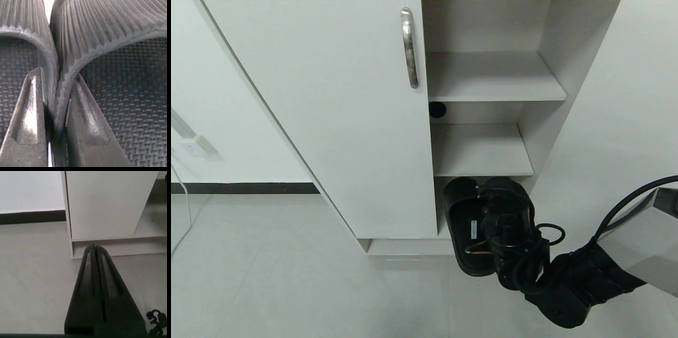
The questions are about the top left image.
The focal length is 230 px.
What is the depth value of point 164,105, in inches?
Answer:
It's roughly 6.2 in from the lens.
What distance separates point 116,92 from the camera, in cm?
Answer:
15.4 cm or so.
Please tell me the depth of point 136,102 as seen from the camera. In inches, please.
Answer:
Around 6.1 in.
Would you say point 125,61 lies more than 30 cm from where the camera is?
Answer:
no
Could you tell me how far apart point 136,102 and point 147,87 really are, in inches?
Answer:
It comes to 0.6 in.
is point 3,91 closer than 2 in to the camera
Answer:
no
